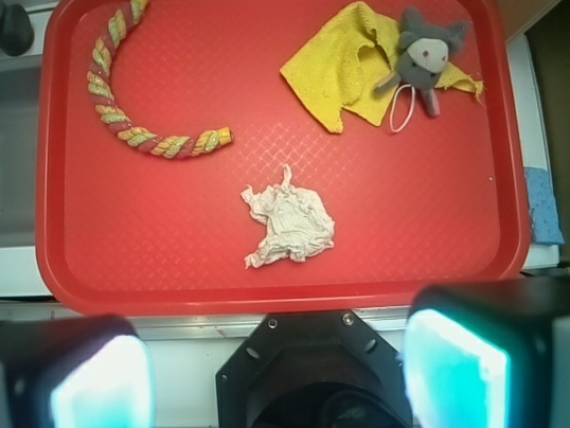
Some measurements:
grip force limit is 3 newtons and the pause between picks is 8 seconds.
Need depth of the red tray at <76, 262> from the camera. Give it in metres. Format: JSON
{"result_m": 0.289}
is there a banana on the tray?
no, there's no banana on the tray.
The yellow cloth at <346, 70> — depth (metres)? Format: JSON
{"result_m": 0.291}
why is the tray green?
it's actually red, not green.
I'm wondering how far the gray animal at <423, 59> is from the crumpled white paper at <288, 225>. Give it in metres. Format: JSON
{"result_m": 0.169}
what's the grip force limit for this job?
the grip force limit is 3 newtons.
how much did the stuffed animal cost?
i can't tell its price from a photo.
